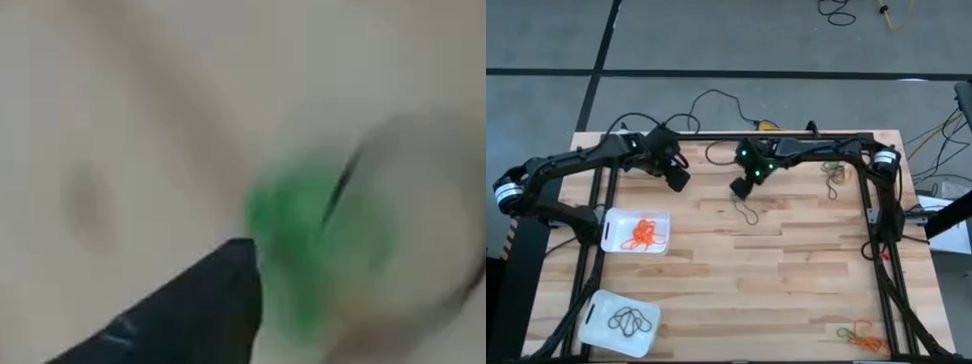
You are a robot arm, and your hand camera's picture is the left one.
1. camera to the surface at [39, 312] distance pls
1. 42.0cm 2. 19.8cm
2.
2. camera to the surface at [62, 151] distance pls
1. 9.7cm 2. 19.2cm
2.
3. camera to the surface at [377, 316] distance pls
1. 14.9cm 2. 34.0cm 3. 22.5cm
1.
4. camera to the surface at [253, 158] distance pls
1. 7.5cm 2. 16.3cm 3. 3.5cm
2.
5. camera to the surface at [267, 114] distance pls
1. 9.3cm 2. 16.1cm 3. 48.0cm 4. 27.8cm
2.
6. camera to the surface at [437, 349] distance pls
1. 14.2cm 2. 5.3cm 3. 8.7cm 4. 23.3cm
1.
